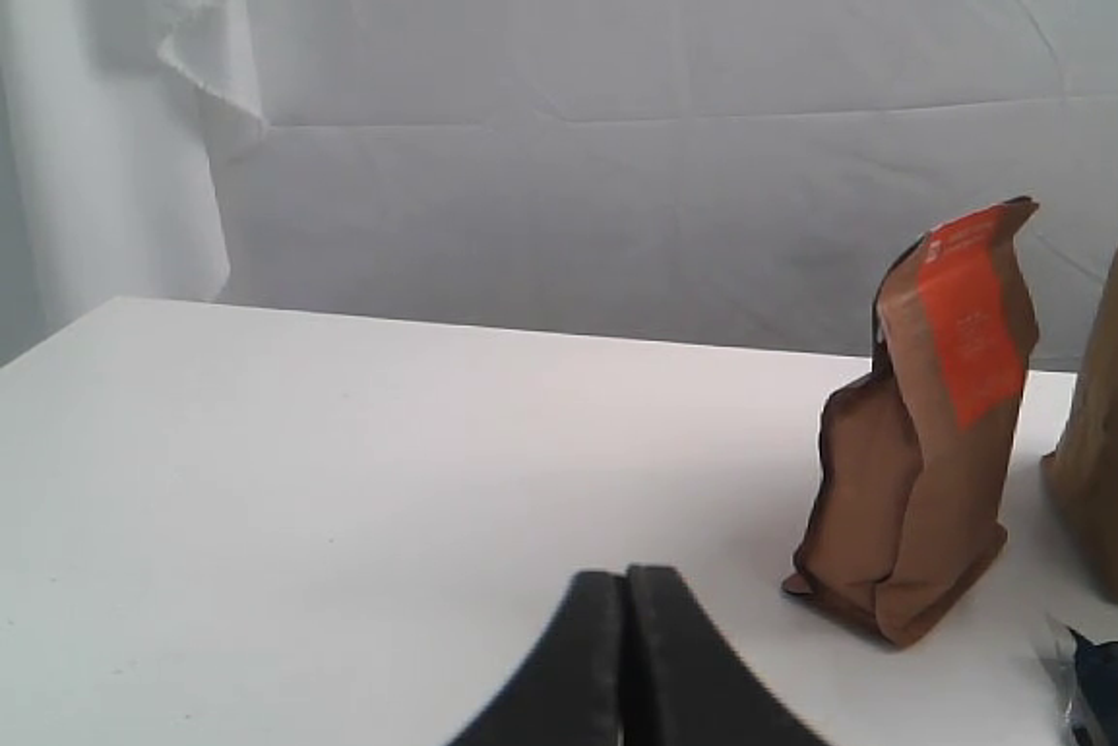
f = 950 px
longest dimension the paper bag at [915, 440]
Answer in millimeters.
172 millimeters
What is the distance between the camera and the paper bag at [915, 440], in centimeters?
36.5 centimeters
